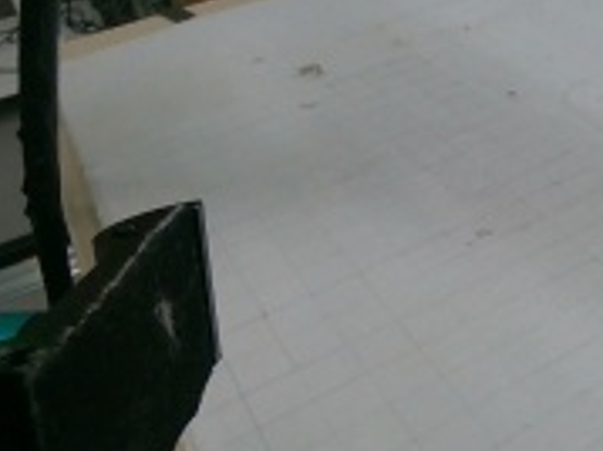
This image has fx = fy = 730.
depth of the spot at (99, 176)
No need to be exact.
Looks like 483 millimetres.
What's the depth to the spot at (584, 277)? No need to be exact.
That's 315 millimetres.
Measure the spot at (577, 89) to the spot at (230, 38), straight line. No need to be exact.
Somewhere around 304 millimetres.
